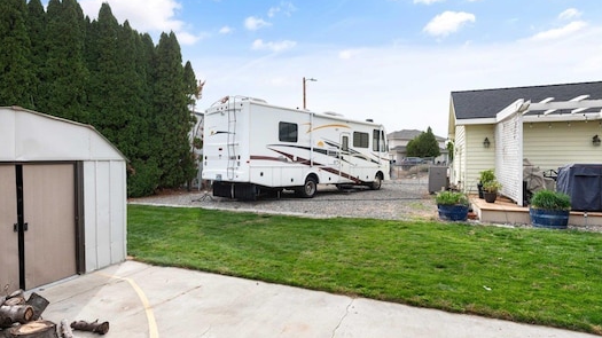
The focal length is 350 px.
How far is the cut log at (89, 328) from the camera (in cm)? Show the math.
Edges: (70, 326), (109, 328)
Real size ≈ 38.1 cm
Apparent size = √((109 - 70)² + (328 - 326)²) = 39 px
Depth = focal length · real size / apparent size = 350 · 38.1 / 39 = 341.9 cm
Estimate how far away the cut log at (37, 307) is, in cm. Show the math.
Edges: (46, 298), (32, 319)
Real size ≈ 24.7 cm
Apparent size = √((46 - 32)² + (319 - 298)²) = 25 px
Depth = focal length · real size / apparent size = 350 · 24.7 / 25 = 345.8 cm
